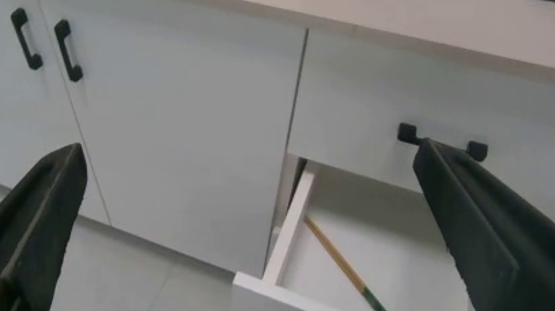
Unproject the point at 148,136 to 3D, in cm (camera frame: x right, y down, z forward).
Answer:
(-22.6, -3.4, 76.5)

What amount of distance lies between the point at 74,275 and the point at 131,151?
1.507 feet

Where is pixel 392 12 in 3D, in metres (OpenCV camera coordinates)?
(0.124, -0.159, 0.530)

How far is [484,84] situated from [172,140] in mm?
465

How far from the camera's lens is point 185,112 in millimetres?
693

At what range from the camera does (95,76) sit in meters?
0.692

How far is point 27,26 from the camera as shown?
0.652 meters

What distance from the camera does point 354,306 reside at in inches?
28.59

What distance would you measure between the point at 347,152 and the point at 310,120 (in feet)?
0.242

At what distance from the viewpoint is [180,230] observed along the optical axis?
37.93 inches

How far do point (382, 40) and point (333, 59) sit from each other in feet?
0.225

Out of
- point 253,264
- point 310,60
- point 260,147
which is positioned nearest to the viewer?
point 310,60

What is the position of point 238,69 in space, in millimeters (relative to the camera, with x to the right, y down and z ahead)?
(-55, -115, 607)

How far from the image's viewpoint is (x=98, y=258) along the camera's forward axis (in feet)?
3.595

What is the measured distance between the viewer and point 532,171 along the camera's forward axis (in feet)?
1.961

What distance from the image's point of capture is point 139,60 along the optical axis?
2.108 feet

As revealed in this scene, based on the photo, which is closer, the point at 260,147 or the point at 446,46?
the point at 446,46

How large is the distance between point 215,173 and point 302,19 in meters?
0.354

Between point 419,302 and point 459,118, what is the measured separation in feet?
1.082

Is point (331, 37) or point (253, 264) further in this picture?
point (253, 264)

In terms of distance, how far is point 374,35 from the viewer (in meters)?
0.505

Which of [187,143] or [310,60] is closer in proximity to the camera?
[310,60]

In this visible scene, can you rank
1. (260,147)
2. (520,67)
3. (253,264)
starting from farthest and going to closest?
(253,264), (260,147), (520,67)
